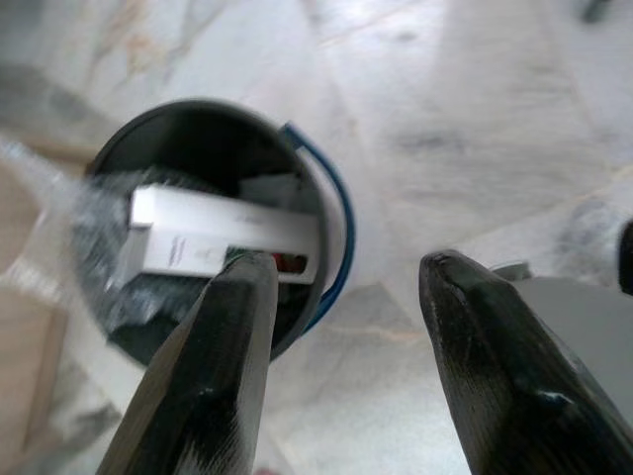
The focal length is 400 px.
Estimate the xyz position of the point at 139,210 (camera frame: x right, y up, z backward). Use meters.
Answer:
(-0.213, 0.036, -0.470)

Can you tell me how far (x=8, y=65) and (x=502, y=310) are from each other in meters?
1.12

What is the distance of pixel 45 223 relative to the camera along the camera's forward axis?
0.41 meters

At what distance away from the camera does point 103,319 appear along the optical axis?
422 mm

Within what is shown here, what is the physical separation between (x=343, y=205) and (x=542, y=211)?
1.088 ft

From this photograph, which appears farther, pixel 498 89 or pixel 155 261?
pixel 498 89

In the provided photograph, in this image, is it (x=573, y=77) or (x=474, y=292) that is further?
(x=573, y=77)

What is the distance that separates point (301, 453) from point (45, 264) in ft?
1.62

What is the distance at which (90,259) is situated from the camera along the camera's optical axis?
1.346ft

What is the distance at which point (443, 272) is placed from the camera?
3.38 inches

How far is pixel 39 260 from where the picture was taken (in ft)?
1.35

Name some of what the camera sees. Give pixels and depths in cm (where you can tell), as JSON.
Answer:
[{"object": "bin", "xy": [197, 111]}, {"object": "white box", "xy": [222, 242], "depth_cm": 51.8}]

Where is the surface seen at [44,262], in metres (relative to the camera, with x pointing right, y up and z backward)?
(-0.287, -0.022, -0.413)

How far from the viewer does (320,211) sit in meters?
0.38

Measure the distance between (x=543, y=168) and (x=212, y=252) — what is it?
484mm

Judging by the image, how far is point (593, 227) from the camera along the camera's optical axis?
56.7 cm

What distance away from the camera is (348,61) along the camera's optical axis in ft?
2.12

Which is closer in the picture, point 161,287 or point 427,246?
point 161,287
